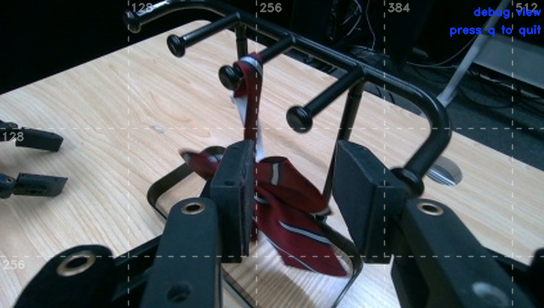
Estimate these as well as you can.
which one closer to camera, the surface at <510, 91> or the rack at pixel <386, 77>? the rack at pixel <386, 77>
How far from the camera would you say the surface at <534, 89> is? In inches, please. ~58.9 in
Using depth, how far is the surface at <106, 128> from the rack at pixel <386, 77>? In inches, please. ~14.3 in
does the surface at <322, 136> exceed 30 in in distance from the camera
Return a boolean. false
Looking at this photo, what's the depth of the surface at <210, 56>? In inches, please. ~19.7 in
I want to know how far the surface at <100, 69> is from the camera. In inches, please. ~18.2 in
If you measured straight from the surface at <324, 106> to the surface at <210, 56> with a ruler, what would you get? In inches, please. ~16.9 in
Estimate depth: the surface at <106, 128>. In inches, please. ~14.6 in
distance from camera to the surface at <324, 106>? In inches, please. ~4.7 in
